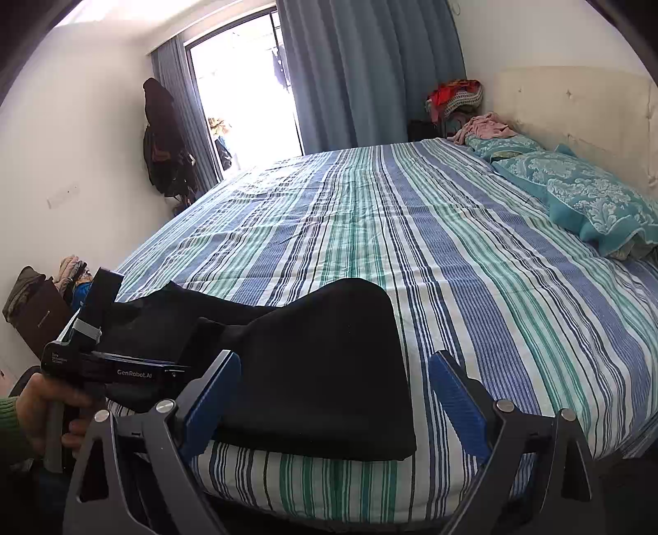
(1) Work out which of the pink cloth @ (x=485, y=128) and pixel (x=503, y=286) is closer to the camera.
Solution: pixel (x=503, y=286)
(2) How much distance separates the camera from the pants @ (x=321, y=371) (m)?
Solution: 0.198
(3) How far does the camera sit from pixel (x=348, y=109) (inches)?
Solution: 77.7
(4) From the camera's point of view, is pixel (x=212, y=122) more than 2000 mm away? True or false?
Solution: true
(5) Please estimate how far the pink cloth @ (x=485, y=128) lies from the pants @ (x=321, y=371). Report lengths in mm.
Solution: 1451
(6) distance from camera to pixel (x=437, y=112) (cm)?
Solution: 161.5
